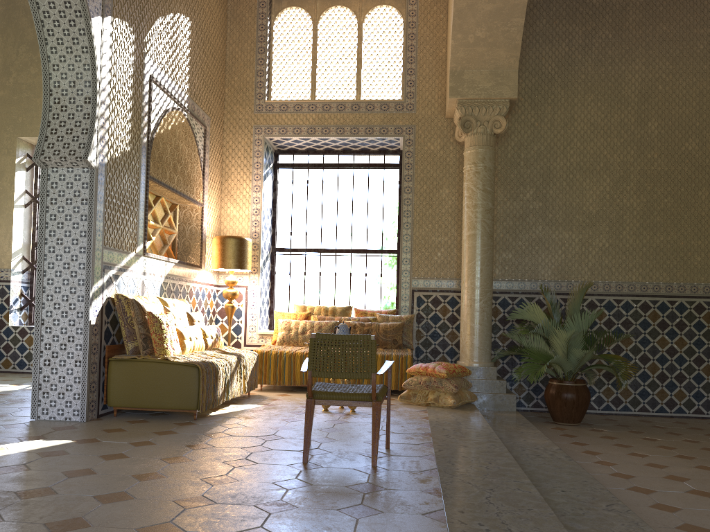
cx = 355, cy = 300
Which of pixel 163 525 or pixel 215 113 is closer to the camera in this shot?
pixel 163 525

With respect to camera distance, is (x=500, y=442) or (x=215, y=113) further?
(x=215, y=113)

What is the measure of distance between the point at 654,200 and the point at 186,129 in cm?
875

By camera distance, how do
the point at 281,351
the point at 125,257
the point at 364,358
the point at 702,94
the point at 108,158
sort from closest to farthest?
the point at 364,358, the point at 108,158, the point at 125,257, the point at 281,351, the point at 702,94

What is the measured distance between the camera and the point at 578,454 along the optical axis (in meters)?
8.10

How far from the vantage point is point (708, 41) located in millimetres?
11724

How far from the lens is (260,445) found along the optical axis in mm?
6390

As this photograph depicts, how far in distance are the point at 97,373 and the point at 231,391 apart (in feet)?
6.33

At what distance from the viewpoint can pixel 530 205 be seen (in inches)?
470

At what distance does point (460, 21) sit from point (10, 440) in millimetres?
9192

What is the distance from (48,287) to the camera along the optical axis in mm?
7514

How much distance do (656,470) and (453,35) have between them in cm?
765

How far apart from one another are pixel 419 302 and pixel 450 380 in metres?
2.79

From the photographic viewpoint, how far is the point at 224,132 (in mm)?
12535

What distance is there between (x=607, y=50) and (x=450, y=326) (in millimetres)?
6157

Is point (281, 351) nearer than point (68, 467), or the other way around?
point (68, 467)

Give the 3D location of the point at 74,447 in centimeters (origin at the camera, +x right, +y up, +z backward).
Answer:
(-276, -145, -605)

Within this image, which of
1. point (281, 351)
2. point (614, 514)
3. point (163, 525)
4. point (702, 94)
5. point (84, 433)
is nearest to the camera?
point (163, 525)

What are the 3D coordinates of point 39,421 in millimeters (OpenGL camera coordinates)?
(-3809, -1467, -7420)

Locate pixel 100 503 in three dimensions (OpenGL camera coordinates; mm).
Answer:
(-1800, -1439, -4349)

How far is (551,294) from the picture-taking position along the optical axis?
1089 centimetres

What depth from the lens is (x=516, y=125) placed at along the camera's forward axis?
12014 mm

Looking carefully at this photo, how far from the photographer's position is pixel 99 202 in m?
7.67
